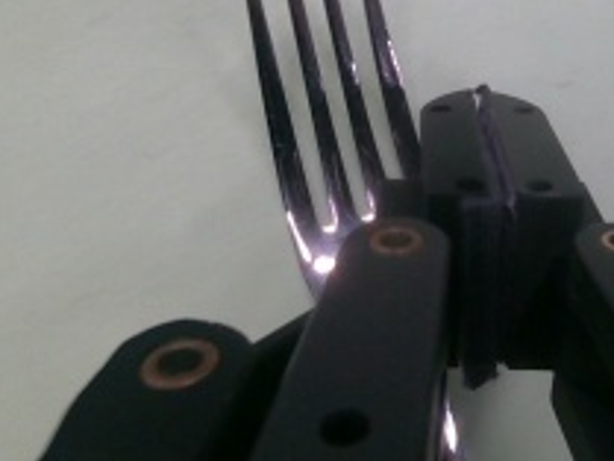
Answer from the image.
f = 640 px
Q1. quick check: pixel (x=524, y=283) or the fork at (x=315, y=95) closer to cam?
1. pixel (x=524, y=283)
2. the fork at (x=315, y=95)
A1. 1

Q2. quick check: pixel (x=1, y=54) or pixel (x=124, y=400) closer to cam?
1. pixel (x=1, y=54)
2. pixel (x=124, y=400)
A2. 2

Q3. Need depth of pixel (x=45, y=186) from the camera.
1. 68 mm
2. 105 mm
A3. 2

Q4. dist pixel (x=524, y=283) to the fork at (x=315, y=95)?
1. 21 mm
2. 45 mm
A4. 2

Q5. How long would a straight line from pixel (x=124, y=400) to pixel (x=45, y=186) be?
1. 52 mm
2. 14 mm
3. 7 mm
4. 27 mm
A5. 1

